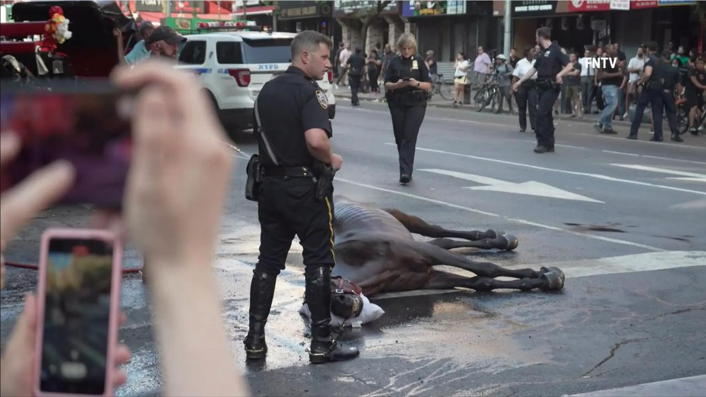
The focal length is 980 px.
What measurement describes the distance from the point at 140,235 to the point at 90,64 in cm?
1117

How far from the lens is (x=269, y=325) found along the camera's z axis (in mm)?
6324

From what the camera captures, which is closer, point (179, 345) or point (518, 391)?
point (179, 345)

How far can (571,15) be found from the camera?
35.4 meters

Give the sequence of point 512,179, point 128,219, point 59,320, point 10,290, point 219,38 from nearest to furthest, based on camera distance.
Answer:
point 128,219, point 59,320, point 10,290, point 512,179, point 219,38

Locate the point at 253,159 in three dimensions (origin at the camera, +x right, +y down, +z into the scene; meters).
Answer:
(-0.57, -0.22, 5.58)

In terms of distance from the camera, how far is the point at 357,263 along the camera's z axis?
690 cm

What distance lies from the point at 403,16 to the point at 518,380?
40.8 m

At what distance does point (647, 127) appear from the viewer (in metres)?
22.0

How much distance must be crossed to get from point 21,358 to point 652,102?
746 inches

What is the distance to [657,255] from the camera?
8367 mm

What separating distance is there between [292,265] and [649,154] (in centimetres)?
1010

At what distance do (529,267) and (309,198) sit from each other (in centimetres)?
317

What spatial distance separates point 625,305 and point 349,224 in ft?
6.67

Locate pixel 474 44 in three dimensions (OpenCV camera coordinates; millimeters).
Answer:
(5147, -6501, 41312)

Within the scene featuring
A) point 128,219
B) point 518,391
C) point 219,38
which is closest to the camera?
point 128,219

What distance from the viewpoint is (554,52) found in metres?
16.8

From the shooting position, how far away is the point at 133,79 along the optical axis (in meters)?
1.08

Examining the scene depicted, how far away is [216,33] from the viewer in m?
18.1

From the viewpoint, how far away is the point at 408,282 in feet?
23.0

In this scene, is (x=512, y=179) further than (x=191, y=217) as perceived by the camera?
Yes

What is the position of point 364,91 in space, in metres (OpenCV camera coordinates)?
(0.45, -4.09, 37.41)

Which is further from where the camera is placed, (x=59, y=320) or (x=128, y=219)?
(x=59, y=320)
